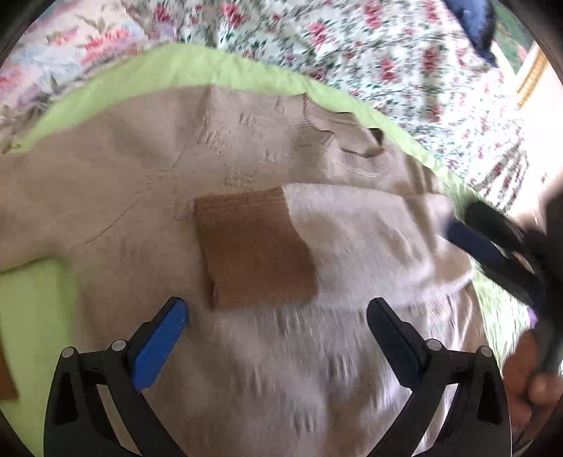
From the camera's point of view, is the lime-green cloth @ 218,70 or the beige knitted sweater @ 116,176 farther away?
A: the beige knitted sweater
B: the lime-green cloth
B
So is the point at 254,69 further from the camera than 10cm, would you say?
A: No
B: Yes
B
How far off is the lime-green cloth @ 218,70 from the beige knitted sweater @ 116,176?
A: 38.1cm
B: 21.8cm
B
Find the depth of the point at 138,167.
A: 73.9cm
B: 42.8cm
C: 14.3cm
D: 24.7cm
C
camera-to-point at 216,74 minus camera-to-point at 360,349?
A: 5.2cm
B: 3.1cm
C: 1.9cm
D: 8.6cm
D
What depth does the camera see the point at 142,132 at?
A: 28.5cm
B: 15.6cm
B
